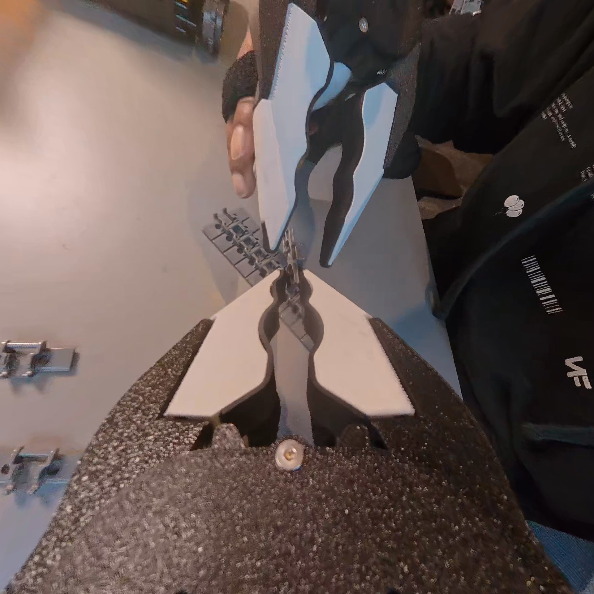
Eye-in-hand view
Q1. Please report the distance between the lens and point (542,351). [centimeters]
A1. 18.5 centimeters

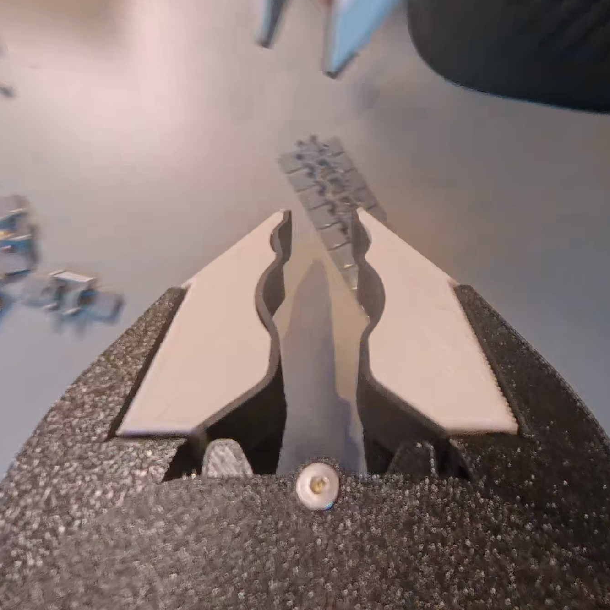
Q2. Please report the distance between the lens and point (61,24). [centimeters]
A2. 19.3 centimeters

